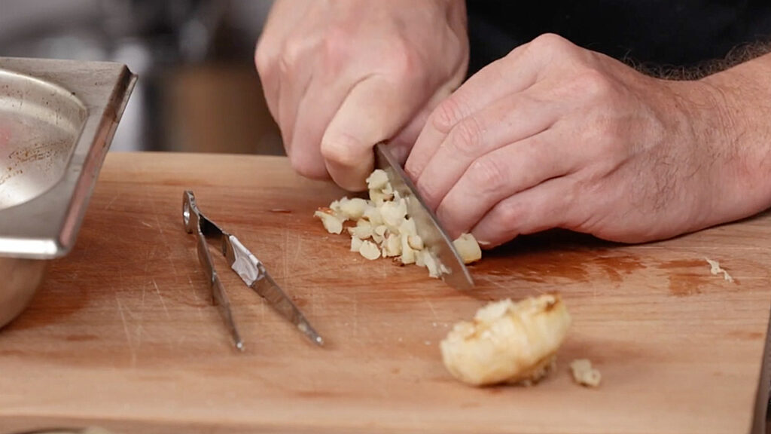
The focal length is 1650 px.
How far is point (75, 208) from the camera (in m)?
0.465
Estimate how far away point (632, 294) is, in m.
0.523
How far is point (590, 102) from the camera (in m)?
0.536
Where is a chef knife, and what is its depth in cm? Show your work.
Location: (424, 221)
Edges: (378, 144), (467, 288)
Span in the image = √((467 − 378)² + (288 − 144)²) = 169 px
Physical span ≈ 5.5 cm
Depth = focal length × physical span ÷ span in the image = 1650 × 5.5 ÷ 169 = 53.7 cm
